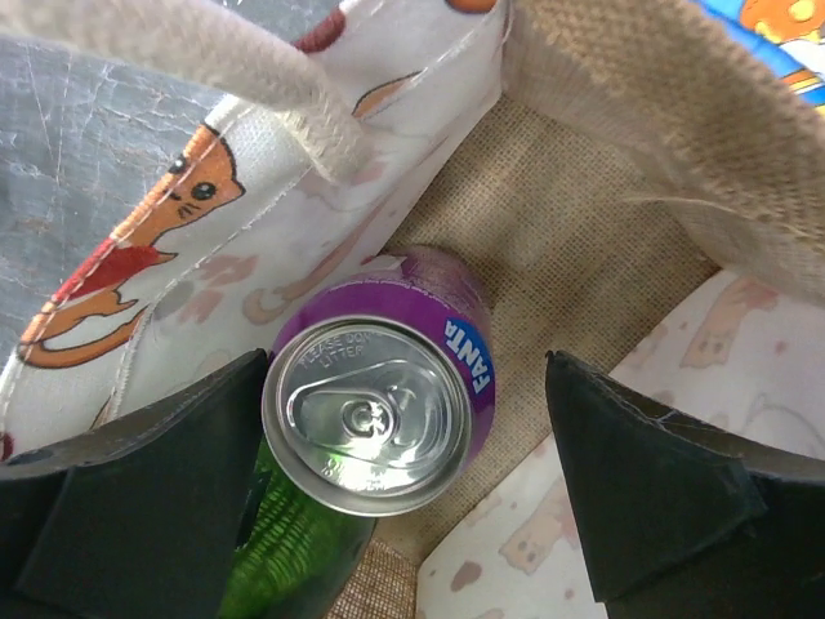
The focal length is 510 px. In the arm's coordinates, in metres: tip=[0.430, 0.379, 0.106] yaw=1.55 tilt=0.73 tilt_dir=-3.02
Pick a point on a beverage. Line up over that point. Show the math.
Beverage: at (368, 415)
Spot straight below the gripper: (406, 368)
Gap right in the image ≈ -0.006 m
Gap up in the image ≈ -0.004 m
Image right, in the arm's axes = (cos(yaw), sin(yaw)) = (cos(1.55), sin(1.55)) = (0.021, 1.000)
Image up, in the arm's axes = (-sin(yaw), cos(yaw)) = (-1.000, 0.021)
Move = gap right · image right + gap up · image up = -0.006 · (0.021, 1.000) + (-0.004) · (-1.000, 0.021) = (0.004, -0.006) m
New position = tip + move = (0.430, 0.379) + (0.004, -0.006) = (0.434, 0.373) m
Distance to move = √(0.004² + (-0.006)²) = 0.007 m
Lined up already (within 0.02 m)? 0.007 < 0.02, so yes
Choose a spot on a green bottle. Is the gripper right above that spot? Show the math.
Green bottle: at (290, 573)
Spot straight below the gripper: (406, 368)
Gap right in the image ≈ -0.030 m
Gap up in the image ≈ -0.054 m
Image right, in the arm's axes = (cos(yaw), sin(yaw)) = (cos(1.55), sin(1.55)) = (0.021, 1.000)
Image up, in the arm's axes = (-sin(yaw), cos(yaw)) = (-1.000, 0.021)
Move = gap right · image right + gap up · image up = -0.030 · (0.021, 1.000) + (-0.054) · (-1.000, 0.021) = (0.053, -0.031) m
New position = tip + move = (0.430, 0.379) + (0.053, -0.031) = (0.483, 0.348) m
Distance to move = √(0.053² + (-0.031)²) = 0.061 m
Lined up (within 0.02 m)? 0.061 ≥ 0.02, so no
